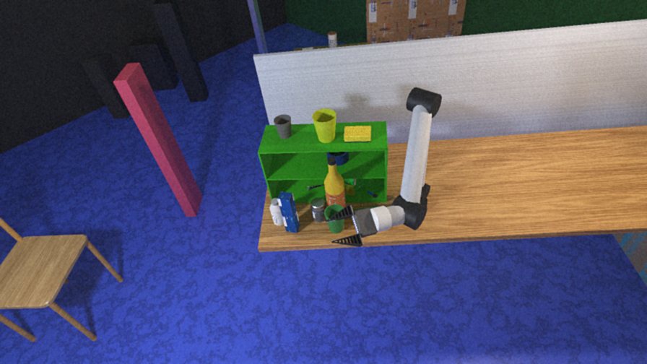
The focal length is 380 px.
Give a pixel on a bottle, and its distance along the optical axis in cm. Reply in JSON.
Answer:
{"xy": [276, 212], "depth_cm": 152.6}

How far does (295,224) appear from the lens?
1.513m

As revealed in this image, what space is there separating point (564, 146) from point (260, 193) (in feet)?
6.528

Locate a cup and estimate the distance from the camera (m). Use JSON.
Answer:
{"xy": [325, 128], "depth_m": 1.409}

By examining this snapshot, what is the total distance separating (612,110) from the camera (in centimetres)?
187.5

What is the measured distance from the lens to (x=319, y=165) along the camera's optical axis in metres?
1.598

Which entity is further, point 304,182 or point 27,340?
point 27,340

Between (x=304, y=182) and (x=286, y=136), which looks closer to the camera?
(x=286, y=136)

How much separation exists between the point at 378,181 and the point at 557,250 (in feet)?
4.582

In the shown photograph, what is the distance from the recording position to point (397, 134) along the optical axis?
198.7 cm

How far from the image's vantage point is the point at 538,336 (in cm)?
197.6

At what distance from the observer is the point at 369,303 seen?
2.196 metres

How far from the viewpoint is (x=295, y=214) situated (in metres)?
1.499

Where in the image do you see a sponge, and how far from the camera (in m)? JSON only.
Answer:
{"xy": [357, 134], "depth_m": 1.439}

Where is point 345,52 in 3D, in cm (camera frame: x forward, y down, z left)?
(167.0, -56.8, -9.7)

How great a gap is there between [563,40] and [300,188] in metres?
1.299

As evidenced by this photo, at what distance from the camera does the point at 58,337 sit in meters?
2.236

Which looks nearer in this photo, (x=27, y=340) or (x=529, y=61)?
(x=529, y=61)

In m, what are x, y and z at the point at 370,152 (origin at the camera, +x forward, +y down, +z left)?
(1.628, -0.128, -0.199)

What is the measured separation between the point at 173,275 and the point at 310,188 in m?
1.319
